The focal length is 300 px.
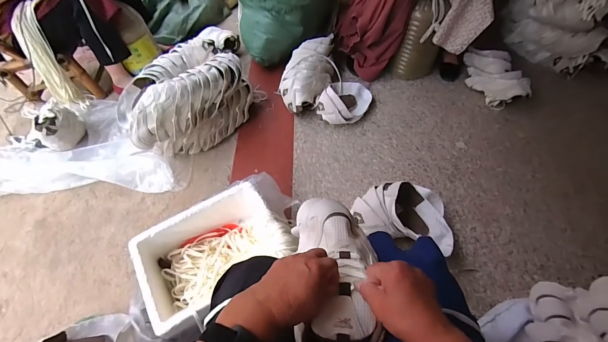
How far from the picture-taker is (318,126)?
1.18m

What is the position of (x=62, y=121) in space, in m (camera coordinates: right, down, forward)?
(-0.886, -0.182, 1.104)

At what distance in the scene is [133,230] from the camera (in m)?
0.99

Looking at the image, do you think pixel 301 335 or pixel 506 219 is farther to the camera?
pixel 506 219

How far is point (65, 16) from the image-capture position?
114.4 centimetres

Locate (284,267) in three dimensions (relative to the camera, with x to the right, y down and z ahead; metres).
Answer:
(-0.024, 0.117, 0.364)

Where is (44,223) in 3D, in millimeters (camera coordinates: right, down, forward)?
(-899, 181, 1041)

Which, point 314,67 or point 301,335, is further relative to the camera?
point 314,67

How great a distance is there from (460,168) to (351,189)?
0.40m

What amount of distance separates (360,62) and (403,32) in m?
0.21

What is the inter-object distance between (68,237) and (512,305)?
134.1 centimetres

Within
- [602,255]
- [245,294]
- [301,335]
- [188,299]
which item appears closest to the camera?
[245,294]

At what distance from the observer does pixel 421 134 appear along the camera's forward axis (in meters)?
1.17

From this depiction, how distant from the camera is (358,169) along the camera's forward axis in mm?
1057

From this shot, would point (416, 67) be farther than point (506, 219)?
Yes

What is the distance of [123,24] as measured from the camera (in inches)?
47.73

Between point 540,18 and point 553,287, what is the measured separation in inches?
43.85

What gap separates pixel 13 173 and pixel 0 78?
1.438ft

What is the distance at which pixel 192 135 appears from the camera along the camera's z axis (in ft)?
3.56

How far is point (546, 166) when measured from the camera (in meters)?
1.10

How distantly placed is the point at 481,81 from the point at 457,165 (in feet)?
1.48

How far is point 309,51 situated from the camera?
1.25 metres

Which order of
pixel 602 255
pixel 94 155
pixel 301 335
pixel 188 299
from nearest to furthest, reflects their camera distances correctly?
pixel 301 335, pixel 188 299, pixel 602 255, pixel 94 155
